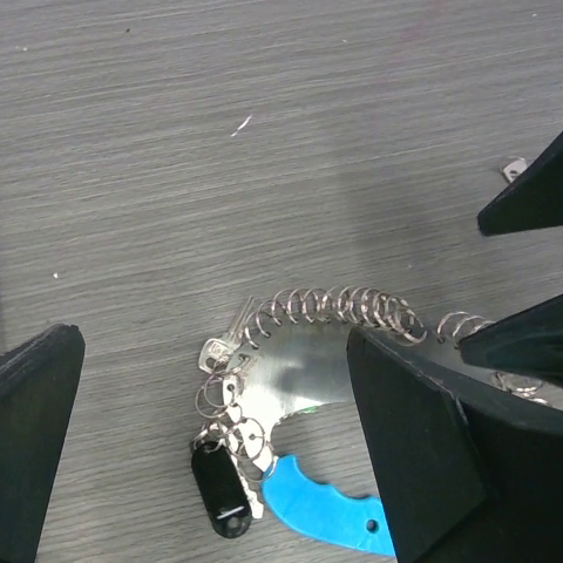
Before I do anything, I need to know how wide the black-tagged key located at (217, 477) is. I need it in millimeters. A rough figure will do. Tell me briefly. The black-tagged key located at (217, 477) is roughly 21 mm across.
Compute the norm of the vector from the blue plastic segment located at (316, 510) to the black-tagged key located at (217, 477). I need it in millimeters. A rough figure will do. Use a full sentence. The Euclidean distance from the blue plastic segment located at (316, 510) to the black-tagged key located at (217, 477) measures 52 mm.
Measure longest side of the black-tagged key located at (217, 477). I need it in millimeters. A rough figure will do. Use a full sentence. The longest measurement of the black-tagged key located at (217, 477) is around 49 mm.
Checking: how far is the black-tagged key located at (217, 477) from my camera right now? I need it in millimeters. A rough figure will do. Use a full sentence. From where the picture was taken, the black-tagged key located at (217, 477) is about 237 mm away.
